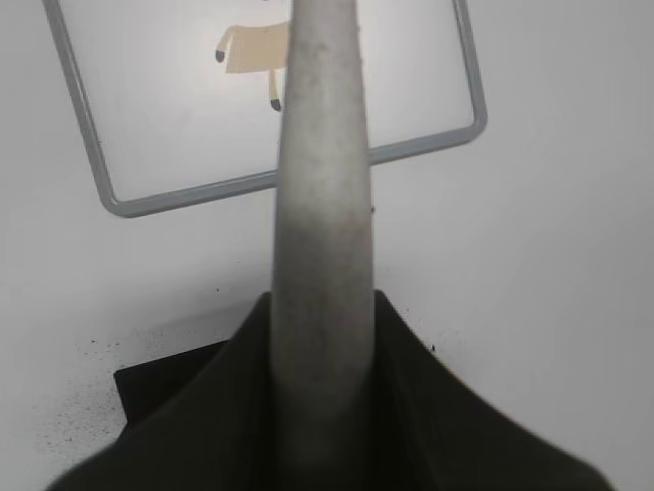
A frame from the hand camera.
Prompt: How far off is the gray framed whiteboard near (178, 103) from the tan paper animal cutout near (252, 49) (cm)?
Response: 5.1

